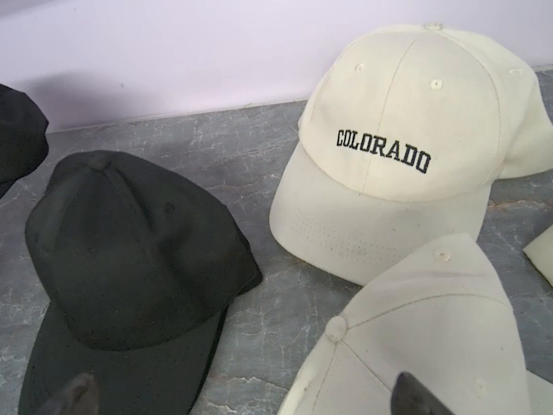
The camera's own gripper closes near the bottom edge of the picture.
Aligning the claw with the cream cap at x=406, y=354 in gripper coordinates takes 8 cm right and 5 cm down.
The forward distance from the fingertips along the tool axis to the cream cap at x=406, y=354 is 6 cm.
